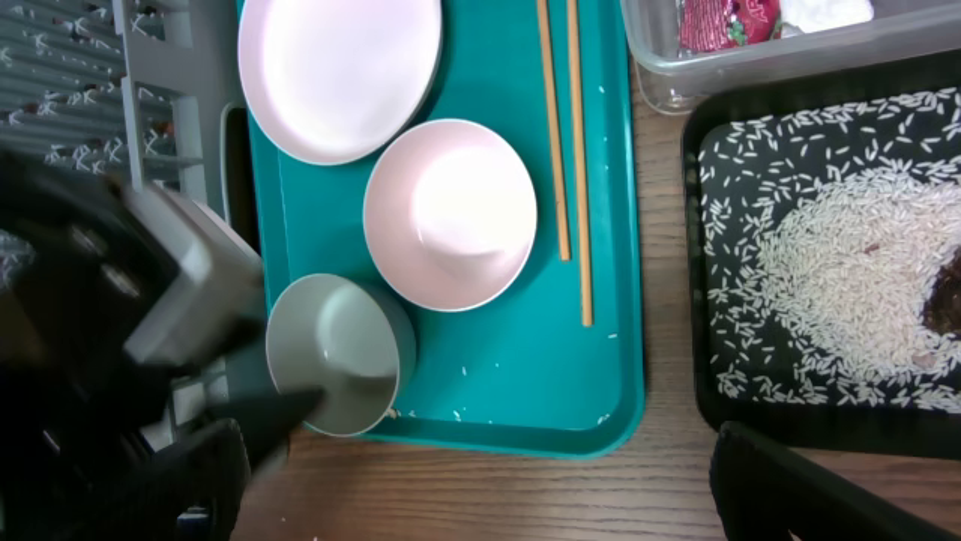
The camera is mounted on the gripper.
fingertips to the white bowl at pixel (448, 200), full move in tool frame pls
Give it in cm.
Move 2.2 cm left, 2.9 cm down and 26.4 cm forward.

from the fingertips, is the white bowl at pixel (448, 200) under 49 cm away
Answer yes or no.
yes

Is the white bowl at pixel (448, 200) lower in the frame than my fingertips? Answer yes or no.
No.

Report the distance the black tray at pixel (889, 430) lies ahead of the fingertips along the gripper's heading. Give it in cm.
13.1 cm more.

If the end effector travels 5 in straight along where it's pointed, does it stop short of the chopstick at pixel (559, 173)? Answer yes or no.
yes

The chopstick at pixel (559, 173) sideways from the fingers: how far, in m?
It's 0.052 m right.

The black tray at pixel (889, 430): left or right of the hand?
I'm going with right.

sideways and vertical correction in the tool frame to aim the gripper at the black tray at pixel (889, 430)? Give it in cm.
To center the black tray at pixel (889, 430) on the tool axis, the gripper moves 22.3 cm right and 11.7 cm down.

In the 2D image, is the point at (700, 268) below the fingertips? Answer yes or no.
No.

